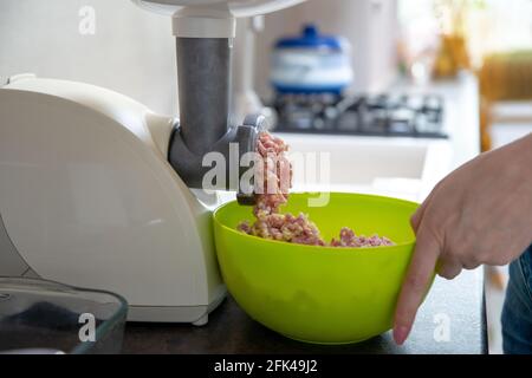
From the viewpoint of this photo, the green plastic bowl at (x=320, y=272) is 1.2 m away.
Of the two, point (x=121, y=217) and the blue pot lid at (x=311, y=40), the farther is the blue pot lid at (x=311, y=40).
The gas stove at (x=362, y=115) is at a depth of 2.7 m.
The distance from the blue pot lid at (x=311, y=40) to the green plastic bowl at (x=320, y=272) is 1.9 m.
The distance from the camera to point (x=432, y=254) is 1.2 m.
